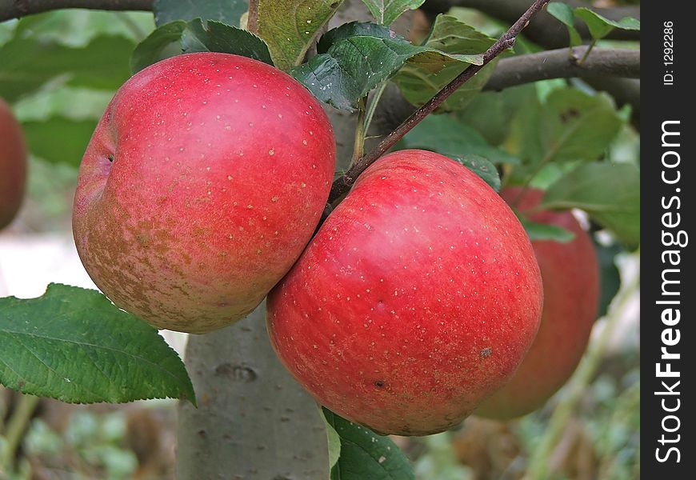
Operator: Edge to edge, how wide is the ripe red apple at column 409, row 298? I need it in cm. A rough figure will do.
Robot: about 8 cm
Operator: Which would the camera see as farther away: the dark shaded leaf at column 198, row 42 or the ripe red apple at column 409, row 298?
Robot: the dark shaded leaf
